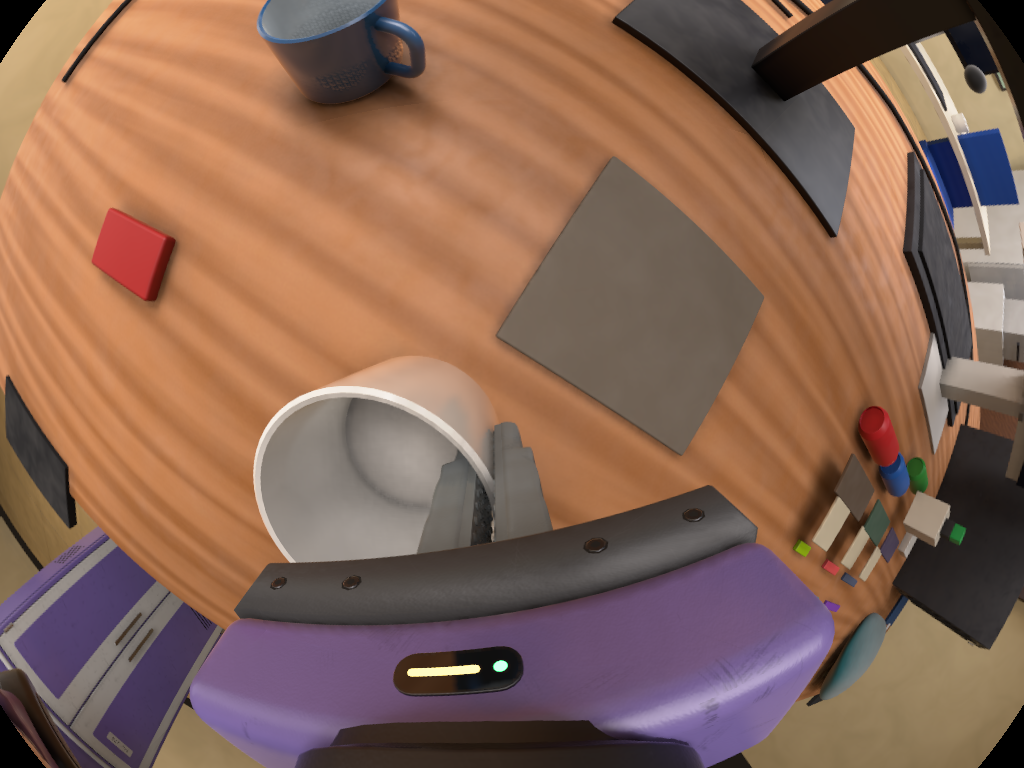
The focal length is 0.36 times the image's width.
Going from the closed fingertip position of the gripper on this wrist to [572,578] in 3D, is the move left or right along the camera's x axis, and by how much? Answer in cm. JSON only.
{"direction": "right", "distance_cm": 2.0}

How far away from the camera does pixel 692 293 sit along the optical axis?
27.8 cm

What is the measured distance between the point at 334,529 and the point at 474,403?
105 mm

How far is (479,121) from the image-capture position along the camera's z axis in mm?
235

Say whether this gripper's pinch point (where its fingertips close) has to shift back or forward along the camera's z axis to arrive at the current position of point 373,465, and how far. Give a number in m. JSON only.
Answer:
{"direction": "forward", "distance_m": 0.042}

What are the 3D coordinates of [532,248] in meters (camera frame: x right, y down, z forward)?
(0.015, -0.101, 0.259)

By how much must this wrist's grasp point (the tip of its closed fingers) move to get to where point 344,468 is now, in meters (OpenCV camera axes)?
(-0.096, 0.021, 0.027)

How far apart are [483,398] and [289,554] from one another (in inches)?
5.15

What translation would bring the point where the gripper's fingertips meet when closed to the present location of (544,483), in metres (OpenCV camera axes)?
(0.037, 0.050, 0.110)

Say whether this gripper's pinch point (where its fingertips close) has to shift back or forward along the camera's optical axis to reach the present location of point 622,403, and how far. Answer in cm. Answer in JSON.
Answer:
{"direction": "forward", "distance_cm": 10.1}

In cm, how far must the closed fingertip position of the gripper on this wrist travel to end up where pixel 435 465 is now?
6.1

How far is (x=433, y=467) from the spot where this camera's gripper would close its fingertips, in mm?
62

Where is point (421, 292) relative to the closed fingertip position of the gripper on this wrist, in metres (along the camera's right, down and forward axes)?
(-0.056, -0.098, 0.070)

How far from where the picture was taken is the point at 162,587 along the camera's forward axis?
0.57 m

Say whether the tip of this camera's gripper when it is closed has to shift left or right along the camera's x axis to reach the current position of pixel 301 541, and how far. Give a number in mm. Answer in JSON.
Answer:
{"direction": "left", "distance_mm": 92}

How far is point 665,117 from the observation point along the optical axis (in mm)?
255

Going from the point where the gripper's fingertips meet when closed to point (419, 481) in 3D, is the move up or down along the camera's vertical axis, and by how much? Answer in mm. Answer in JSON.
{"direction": "down", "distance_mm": 31}

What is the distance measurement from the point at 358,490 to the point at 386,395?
0.416ft

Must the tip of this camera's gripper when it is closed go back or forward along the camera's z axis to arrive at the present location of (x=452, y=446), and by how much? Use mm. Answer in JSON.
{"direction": "forward", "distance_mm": 40}

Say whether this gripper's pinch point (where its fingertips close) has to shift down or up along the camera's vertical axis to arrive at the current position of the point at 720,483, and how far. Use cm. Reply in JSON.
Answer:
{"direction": "down", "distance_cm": 7.2}
